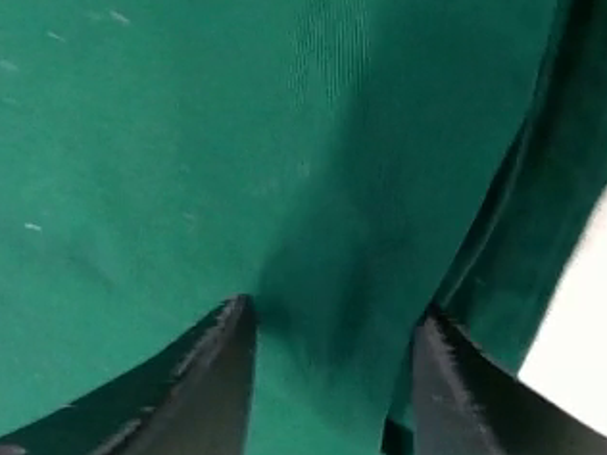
* **distance to point (87, 377) minus distance to point (596, 173):** 9.4cm.
* **distance to point (91, 250) minus distance to point (558, 137):** 6.5cm.
* **distance to point (125, 212) minus distance to point (412, 14):** 5.7cm.
* **line length point (219, 167) to point (596, 173):** 8.2cm.
* **true distance point (412, 14) to point (558, 137):** 3.6cm.
* **3D dist point (125, 212) to point (91, 250):** 2.0cm.
* **camera-to-point (219, 167) distance:** 17.4cm.
